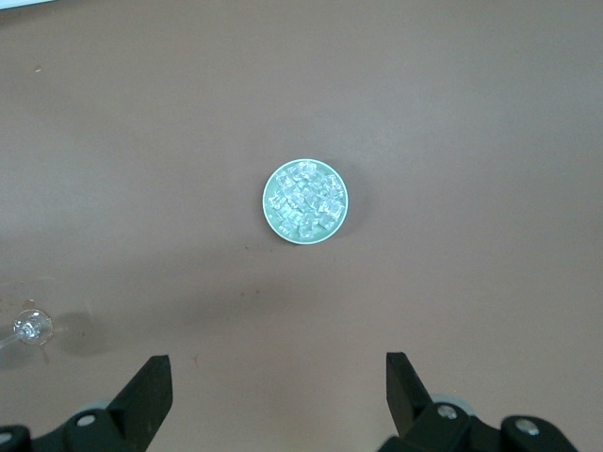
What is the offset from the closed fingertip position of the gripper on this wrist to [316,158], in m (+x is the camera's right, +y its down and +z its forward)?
(0.032, -0.176, 0.454)

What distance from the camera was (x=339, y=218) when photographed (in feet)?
1.896

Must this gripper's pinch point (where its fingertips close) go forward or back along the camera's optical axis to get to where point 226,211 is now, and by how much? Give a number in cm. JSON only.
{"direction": "forward", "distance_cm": 46.8}

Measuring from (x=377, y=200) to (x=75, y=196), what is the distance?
525 millimetres

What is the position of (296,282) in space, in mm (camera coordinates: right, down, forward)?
(-13, 96, 643)

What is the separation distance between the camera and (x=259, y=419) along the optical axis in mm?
677

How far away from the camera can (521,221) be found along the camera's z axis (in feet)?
2.040

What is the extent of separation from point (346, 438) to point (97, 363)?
484 mm

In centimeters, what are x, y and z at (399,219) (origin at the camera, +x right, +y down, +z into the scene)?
(16.4, -1.3, 62.6)

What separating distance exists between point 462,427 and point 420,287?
1.866ft

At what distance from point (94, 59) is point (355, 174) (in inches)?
18.85

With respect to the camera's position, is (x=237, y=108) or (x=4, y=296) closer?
(x=237, y=108)

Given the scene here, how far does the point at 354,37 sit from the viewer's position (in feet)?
1.941

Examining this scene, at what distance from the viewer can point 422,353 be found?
2.147ft

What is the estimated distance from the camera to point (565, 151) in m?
0.606

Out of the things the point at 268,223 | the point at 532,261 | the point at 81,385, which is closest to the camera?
the point at 268,223

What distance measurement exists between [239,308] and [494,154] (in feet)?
1.679

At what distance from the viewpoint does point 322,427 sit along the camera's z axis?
0.677 metres

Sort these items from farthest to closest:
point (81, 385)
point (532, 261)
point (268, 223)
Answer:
point (81, 385)
point (532, 261)
point (268, 223)

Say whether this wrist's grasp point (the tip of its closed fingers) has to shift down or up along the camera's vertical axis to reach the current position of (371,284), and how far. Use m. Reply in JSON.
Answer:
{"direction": "down", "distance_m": 0.041}

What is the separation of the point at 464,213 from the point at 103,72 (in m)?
0.658

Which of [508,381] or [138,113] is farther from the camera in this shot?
[508,381]

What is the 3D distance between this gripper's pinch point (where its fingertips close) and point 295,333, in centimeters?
50.9

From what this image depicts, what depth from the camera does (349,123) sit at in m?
0.609

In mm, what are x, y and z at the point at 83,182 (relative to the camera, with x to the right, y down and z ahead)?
(-384, -79, 630)

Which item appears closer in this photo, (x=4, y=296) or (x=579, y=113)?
(x=579, y=113)

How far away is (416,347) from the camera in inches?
25.73
